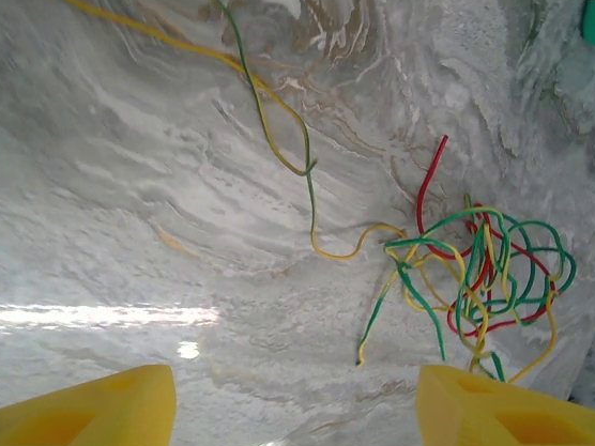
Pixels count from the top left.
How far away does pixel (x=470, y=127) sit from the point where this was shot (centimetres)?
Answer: approx. 27.0 cm
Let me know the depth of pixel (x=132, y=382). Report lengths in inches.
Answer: approx. 3.1 in
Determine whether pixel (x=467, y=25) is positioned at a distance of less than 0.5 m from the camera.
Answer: yep
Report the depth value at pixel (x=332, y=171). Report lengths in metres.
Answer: approx. 0.213 m
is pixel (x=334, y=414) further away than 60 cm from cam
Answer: nope
